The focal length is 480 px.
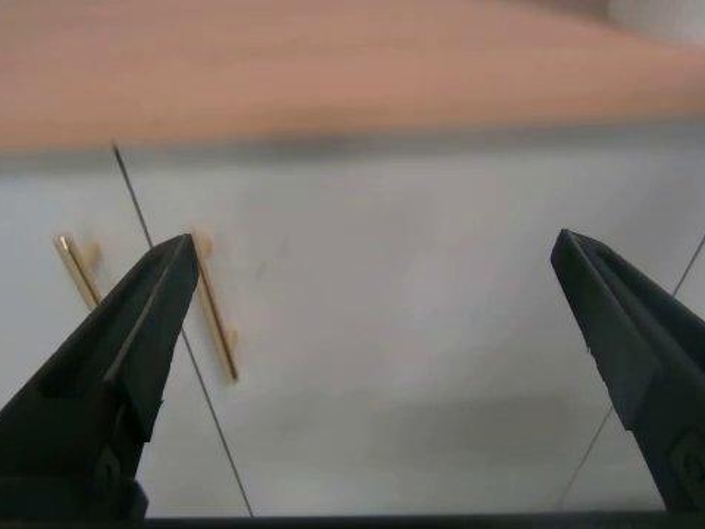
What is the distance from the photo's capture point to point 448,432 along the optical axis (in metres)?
0.511

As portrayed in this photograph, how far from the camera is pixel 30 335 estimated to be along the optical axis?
1.191 feet

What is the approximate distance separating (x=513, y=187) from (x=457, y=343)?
0.510 feet

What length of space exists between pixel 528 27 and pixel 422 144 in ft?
0.615

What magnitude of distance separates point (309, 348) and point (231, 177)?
0.562 feet

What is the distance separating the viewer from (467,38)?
35.1 centimetres

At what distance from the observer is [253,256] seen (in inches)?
12.96

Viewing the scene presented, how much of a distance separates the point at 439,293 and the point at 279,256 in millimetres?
127

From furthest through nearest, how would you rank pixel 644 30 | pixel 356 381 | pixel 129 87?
1. pixel 356 381
2. pixel 644 30
3. pixel 129 87

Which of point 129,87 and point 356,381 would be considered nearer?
point 129,87

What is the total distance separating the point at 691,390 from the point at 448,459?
1.720 ft

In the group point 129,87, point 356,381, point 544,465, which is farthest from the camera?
point 544,465

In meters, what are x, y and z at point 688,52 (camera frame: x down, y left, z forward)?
(-0.143, -0.227, 0.319)

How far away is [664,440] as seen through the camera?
82 mm

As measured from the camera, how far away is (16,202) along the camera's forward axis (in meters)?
0.286

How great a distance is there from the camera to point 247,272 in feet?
1.111

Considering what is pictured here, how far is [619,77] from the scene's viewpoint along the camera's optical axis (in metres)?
0.278

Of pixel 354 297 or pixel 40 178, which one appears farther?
pixel 354 297

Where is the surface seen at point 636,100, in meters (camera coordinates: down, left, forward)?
(-0.092, -0.160, 0.267)

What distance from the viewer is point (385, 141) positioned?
0.281m

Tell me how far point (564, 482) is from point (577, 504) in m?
0.093

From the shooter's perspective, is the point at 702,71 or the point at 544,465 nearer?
the point at 702,71

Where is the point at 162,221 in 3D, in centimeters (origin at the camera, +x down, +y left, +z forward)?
(-2.8, 12.2, 30.4)
